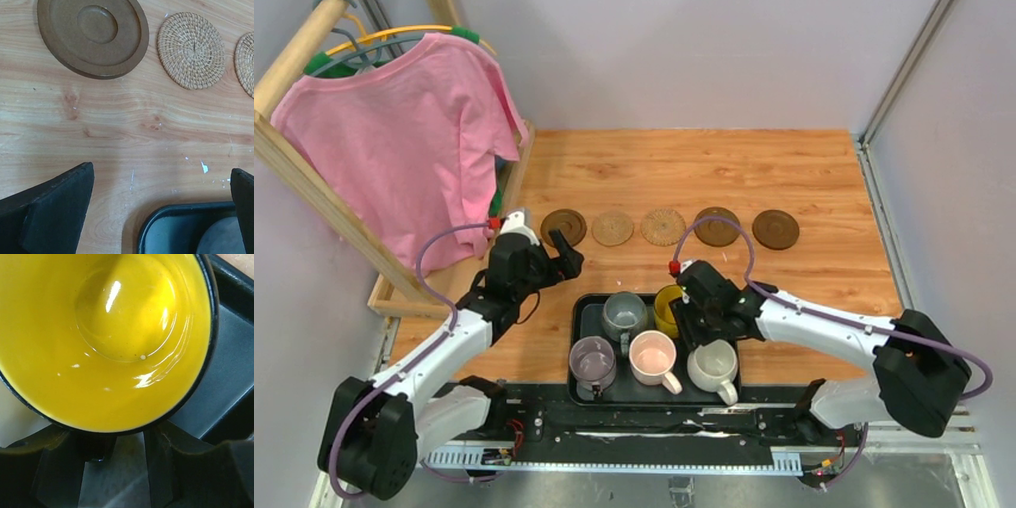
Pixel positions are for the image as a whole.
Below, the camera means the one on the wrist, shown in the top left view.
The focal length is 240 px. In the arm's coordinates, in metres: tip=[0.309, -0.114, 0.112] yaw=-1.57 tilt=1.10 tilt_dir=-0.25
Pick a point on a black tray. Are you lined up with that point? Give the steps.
Black tray: pixel (158, 248)
Going straight down, the gripper lands at: (118, 174)
Gap right in the picture: about 0.048 m
Gap up in the picture: about -0.076 m
Picture right, in the arm's axes = (cos(yaw), sin(yaw)) = (cos(-1.57), sin(-1.57)) = (0.001, -1.000)
Picture up, in the arm's axes = (-sin(yaw), cos(yaw)) = (1.000, 0.001)
Move = gap right * picture right + gap up * picture up = 0.048 * (0.001, -1.000) + (-0.076) * (1.000, 0.001) = (-0.076, -0.048) m
Target = tip + move = (0.309, -0.114) + (-0.076, -0.048) = (0.233, -0.162) m
Distance to move = sqrt((-0.076)^2 + (-0.048)^2) = 0.090 m
Lined up (within 0.02 m)? 0.090 >= 0.02, so no
